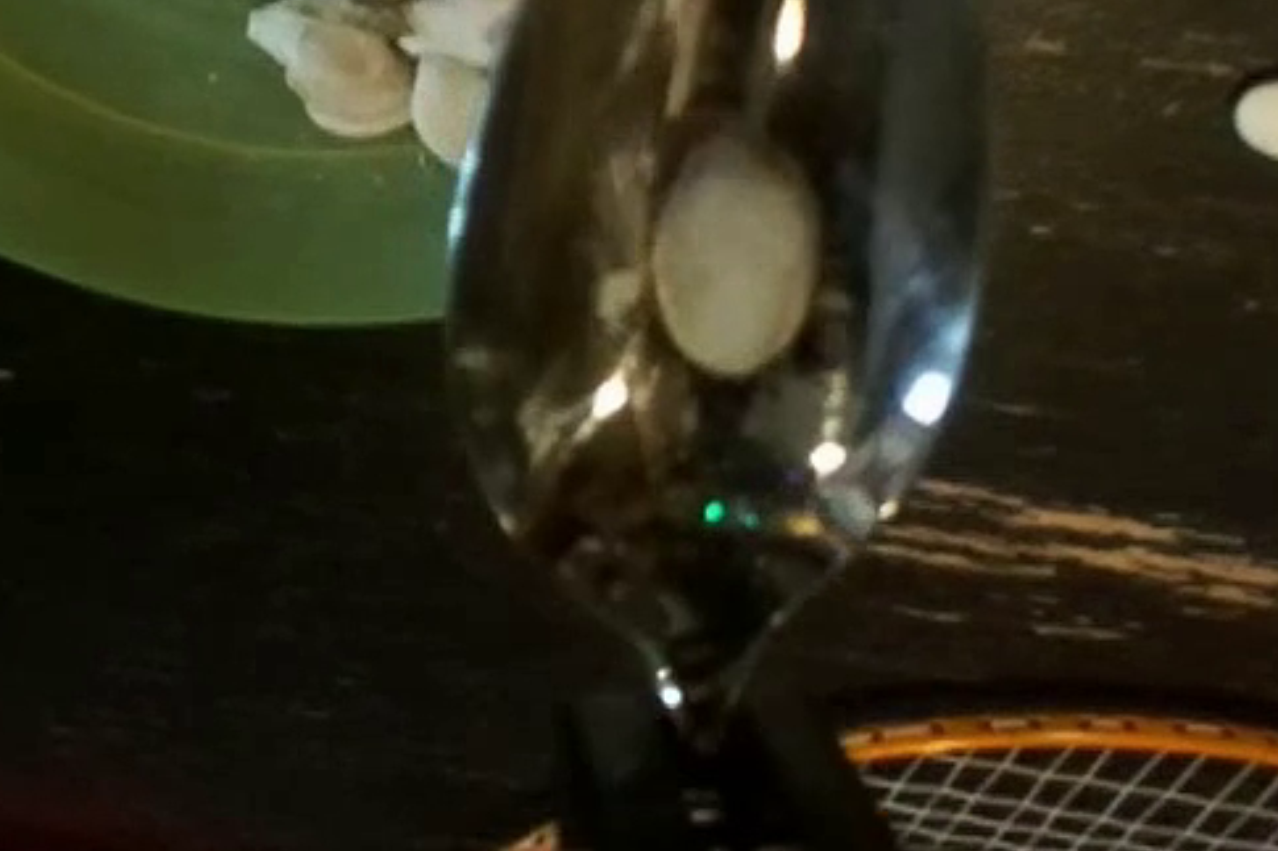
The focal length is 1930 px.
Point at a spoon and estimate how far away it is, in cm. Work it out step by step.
Location: (723, 454)
Endpoints: (465, 168), (982, 271)
Size in the image = √((982 - 465)² + (271 - 168)²) = 527 px
Physical size ≈ 4.0 cm
Distance from the camera = focal length · physical size / size in the image = 1930 · 4.0 / 527 = 14.6 cm
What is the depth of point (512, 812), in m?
0.435
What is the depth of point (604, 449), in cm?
15.2
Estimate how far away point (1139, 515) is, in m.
0.357
